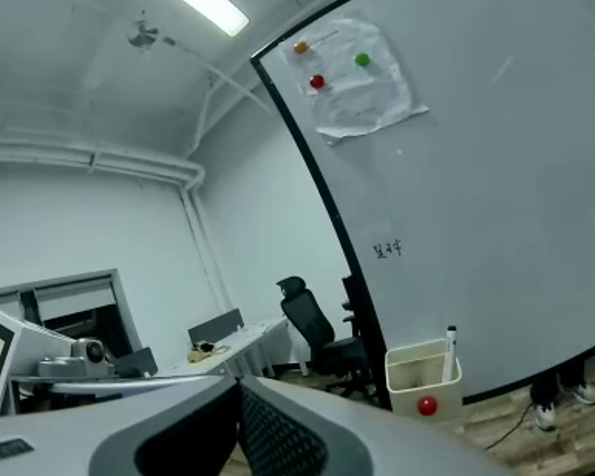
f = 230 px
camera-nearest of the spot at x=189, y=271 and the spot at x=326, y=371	The spot at x=326, y=371.
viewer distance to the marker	349 millimetres.
